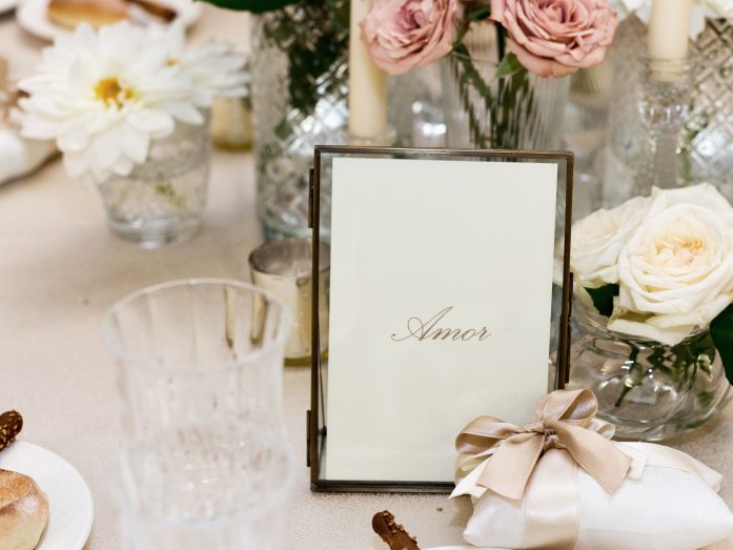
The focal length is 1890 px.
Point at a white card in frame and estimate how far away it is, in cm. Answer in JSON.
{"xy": [436, 305], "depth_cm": 101.5}
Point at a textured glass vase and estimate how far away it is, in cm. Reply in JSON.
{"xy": [710, 118], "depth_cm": 126.1}
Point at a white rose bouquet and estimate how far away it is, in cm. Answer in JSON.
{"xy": [690, 289], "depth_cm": 100.6}
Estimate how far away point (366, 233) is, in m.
1.001
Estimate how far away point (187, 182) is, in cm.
127.0
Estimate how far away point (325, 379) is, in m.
1.034
